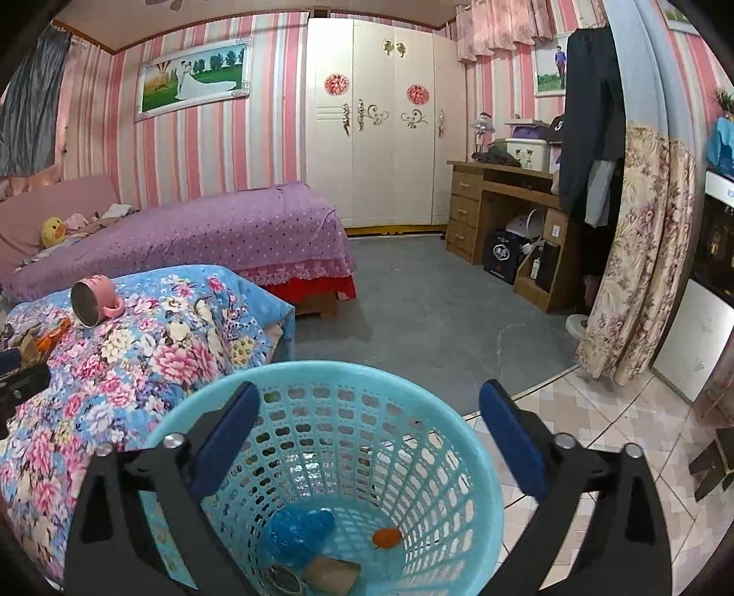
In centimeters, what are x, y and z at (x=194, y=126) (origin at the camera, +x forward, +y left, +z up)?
(207.0, 176.7, 178.0)

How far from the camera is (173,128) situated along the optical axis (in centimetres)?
198.4

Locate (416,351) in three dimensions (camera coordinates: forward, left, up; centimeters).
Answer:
(107.2, -18.8, -19.4)

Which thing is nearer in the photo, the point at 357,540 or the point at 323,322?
the point at 357,540

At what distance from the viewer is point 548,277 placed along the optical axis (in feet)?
4.274

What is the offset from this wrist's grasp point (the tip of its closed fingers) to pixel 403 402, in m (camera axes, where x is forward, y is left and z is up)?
(0.093, -0.029, -0.047)

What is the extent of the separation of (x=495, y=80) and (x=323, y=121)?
1.627 metres

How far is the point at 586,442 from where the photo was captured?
0.600 metres

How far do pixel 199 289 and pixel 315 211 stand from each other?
0.717m

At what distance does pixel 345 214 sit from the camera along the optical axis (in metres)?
2.411

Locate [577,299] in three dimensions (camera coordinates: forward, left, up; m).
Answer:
(1.314, -1.222, 0.012)

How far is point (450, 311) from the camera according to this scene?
1.350 metres

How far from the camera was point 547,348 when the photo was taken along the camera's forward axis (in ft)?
3.437

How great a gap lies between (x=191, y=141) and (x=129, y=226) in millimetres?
1599

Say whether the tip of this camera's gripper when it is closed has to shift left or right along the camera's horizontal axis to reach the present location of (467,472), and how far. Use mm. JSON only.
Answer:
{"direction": "right", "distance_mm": 68}

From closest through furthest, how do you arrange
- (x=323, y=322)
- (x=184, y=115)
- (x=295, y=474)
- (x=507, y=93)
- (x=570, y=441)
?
(x=570, y=441) → (x=295, y=474) → (x=323, y=322) → (x=507, y=93) → (x=184, y=115)

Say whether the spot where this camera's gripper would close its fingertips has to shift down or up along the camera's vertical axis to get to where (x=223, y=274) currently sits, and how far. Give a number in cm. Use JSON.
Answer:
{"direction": "up", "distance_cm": 8.5}

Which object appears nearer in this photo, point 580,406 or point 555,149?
point 580,406

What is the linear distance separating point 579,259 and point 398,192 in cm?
170.2

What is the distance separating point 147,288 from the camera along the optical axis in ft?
1.225

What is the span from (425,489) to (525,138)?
2.104 m

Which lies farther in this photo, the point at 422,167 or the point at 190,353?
the point at 422,167

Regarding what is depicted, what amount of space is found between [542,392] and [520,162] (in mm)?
1574

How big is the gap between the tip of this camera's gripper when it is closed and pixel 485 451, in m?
0.103

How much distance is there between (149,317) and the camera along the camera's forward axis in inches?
11.78

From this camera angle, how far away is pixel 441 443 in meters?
0.194

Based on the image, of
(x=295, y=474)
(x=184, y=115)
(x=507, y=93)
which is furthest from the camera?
(x=184, y=115)
